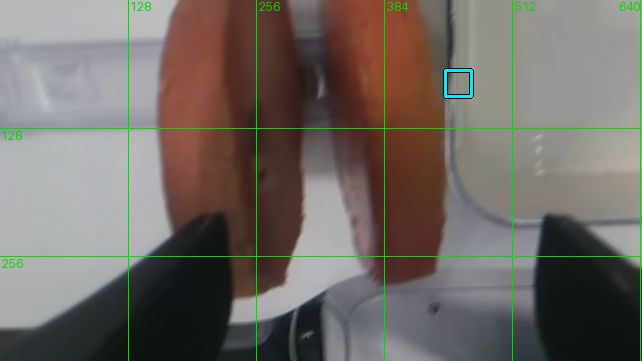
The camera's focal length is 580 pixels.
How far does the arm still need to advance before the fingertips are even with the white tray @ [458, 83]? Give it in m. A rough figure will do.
0.10 meters
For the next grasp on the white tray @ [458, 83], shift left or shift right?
Right
